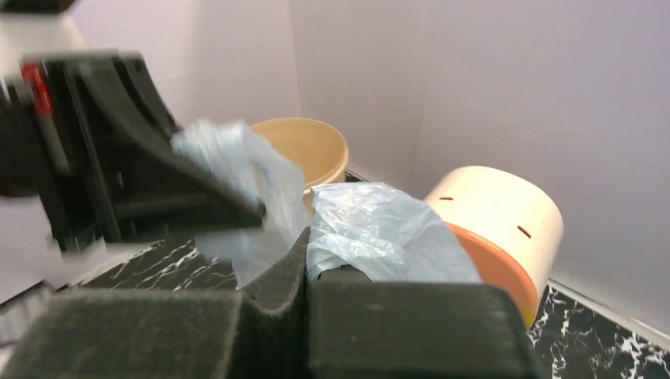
Check which of the point at 570,279 and the point at 505,32 is farther from the camera. Answer: the point at 570,279
how far between the point at 570,279 and the point at 430,204
Give it in meters. Answer: about 0.377 m
depth of the point at 558,358
Give it in meters. Answer: about 0.569 m
So how far away from us is the point at 62,44 in this picture (meters)? Answer: about 0.167 m
